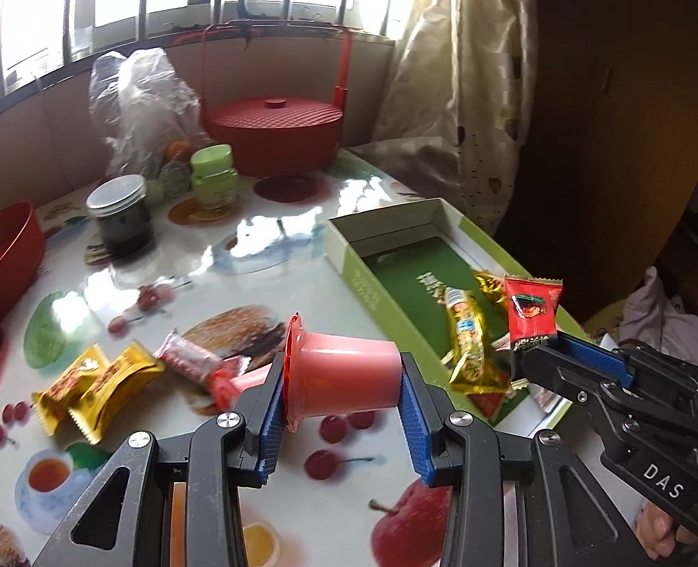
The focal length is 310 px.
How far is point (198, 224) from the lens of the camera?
0.301m

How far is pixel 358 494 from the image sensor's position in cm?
14.9

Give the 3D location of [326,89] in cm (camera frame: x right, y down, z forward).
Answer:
(-4.7, -42.4, 56.6)

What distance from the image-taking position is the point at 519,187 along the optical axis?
766mm

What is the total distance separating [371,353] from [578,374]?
9.7 centimetres

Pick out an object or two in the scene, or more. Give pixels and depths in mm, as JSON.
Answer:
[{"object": "pink jelly cup", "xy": [343, 377], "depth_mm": 98}]

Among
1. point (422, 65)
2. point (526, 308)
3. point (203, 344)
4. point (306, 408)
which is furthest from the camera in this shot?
point (422, 65)

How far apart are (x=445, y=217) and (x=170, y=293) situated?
29.2 cm

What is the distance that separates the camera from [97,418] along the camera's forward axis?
0.131 metres

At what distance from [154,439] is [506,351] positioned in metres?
0.238

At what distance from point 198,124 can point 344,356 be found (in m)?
0.380

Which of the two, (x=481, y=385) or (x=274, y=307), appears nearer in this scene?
(x=481, y=385)

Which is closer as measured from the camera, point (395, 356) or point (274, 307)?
point (395, 356)

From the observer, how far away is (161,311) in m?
0.216

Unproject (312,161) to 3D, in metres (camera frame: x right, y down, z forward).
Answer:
(-0.051, -0.173, 0.409)

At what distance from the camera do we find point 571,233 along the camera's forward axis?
29.94 inches

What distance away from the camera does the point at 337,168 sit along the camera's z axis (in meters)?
0.433

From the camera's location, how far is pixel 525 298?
145mm
